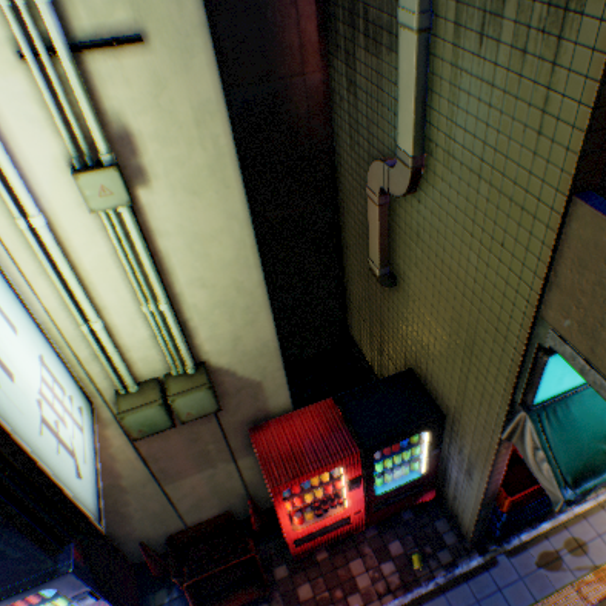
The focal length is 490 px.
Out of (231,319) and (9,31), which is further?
(231,319)

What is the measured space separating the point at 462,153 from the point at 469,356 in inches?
80.6

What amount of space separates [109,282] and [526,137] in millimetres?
3453

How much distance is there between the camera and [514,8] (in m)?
3.10

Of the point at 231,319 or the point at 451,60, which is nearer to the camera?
the point at 451,60

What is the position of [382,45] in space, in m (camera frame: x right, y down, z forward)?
(0.81, -2.48, 4.94)

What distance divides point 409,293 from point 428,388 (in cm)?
134

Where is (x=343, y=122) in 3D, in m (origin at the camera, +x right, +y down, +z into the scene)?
(0.57, -2.29, 6.52)

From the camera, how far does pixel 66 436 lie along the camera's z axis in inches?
148

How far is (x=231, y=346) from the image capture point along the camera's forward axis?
5256 mm

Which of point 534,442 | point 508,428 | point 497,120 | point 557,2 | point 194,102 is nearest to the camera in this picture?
point 557,2

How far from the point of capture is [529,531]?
6.50 metres

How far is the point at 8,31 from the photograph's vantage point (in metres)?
3.26

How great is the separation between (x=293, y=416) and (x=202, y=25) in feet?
13.7

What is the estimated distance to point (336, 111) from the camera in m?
6.67

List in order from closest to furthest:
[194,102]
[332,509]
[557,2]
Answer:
1. [557,2]
2. [194,102]
3. [332,509]

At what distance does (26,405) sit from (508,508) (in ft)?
18.0

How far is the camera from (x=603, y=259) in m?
2.95

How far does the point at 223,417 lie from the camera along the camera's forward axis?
19.2 feet

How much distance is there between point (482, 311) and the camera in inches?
176

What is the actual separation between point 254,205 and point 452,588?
5.94 m

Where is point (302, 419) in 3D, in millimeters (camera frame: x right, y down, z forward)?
(22, 1462, 6053)
